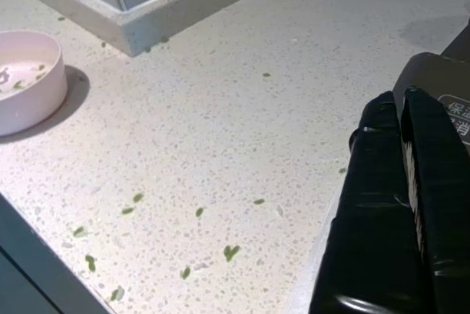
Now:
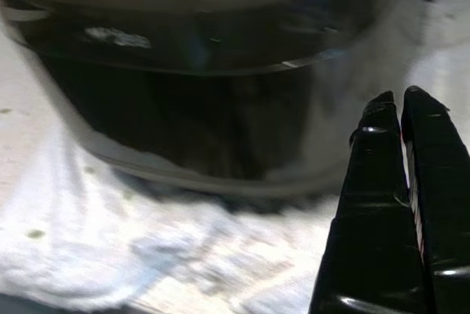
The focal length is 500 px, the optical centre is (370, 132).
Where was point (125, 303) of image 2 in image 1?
out of view
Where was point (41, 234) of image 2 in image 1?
out of view
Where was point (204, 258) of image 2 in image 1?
out of view
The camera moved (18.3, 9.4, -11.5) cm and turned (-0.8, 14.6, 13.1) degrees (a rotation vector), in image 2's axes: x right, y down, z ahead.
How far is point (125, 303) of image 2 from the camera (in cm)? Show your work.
Same point in image 1: out of view, so can't triangulate
Depth by eye ≈ 34.1 cm
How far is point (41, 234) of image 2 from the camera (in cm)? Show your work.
Same point in image 1: out of view, so can't triangulate
Depth by eye ≈ 38.9 cm
